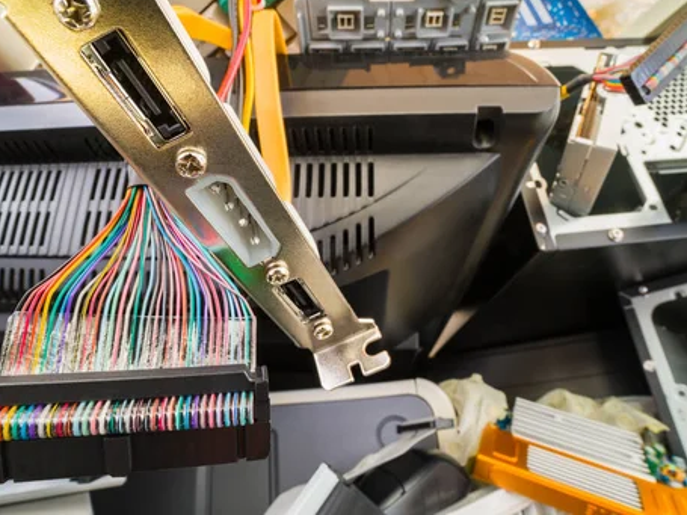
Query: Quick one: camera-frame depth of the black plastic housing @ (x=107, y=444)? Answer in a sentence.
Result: Seen from the camera, the black plastic housing @ (x=107, y=444) lies at a depth of 120 millimetres.
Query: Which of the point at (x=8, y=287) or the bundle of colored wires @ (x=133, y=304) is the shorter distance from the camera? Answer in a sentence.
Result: From the camera's viewpoint, the closer of the point at (x=8, y=287) and the bundle of colored wires @ (x=133, y=304) is the bundle of colored wires @ (x=133, y=304).
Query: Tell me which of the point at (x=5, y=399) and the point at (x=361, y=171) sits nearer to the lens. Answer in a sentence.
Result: In the depth comparison of the point at (x=5, y=399) and the point at (x=361, y=171), the closer one is the point at (x=5, y=399).
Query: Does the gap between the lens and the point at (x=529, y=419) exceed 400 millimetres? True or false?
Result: False.
